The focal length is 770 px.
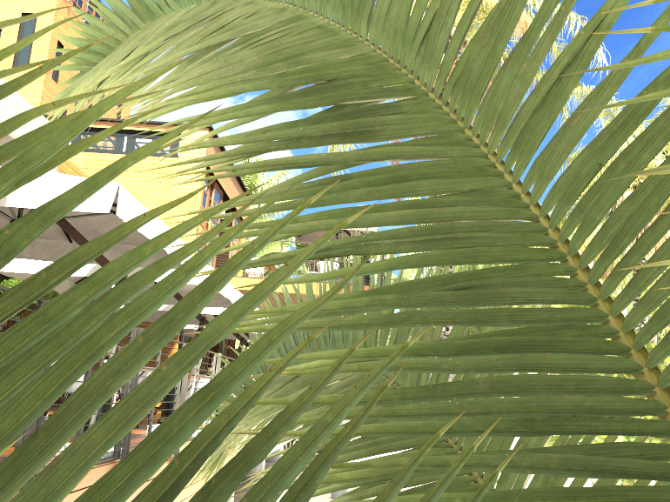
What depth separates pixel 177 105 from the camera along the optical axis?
3.28 feet

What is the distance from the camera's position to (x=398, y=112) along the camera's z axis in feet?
2.87

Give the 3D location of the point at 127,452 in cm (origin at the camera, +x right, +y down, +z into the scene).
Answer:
(-157, 153, 592)

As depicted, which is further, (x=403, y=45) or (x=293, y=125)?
(x=403, y=45)

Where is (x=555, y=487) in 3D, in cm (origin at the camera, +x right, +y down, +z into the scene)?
(16, 17, 56)

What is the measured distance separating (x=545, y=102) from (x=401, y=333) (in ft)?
2.47

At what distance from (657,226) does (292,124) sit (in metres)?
0.42

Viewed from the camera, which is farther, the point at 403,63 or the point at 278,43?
the point at 278,43

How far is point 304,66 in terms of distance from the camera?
3.23 feet

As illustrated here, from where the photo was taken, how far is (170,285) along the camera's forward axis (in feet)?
1.48

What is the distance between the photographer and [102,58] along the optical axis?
195 cm

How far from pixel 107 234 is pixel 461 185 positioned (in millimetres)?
390

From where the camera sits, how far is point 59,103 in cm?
58

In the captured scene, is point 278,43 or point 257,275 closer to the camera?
point 278,43

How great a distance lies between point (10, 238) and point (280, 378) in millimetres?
1426

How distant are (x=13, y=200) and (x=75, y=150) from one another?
16.6ft

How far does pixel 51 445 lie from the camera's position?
1.25 ft

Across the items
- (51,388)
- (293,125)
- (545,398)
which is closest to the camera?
(51,388)

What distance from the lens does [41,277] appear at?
0.46 m

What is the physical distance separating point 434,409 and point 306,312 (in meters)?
0.17

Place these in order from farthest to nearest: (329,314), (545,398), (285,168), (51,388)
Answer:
(285,168)
(329,314)
(545,398)
(51,388)

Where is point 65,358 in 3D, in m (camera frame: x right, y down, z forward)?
(-0.14, 0.06, 0.40)

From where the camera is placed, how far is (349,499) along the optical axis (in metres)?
1.18
